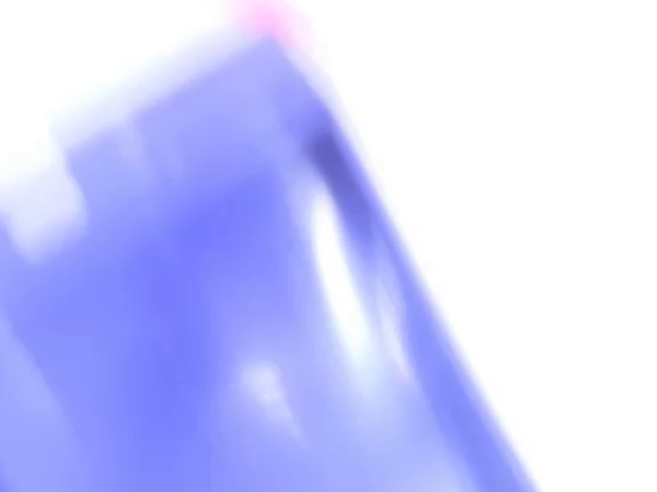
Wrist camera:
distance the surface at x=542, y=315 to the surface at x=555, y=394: 0.03 metres.
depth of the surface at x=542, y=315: 0.22 metres.
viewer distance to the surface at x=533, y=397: 0.21 metres.
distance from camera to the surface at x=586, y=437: 0.21 metres.
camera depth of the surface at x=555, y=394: 0.21 metres.
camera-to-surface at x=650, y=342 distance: 0.22 metres.
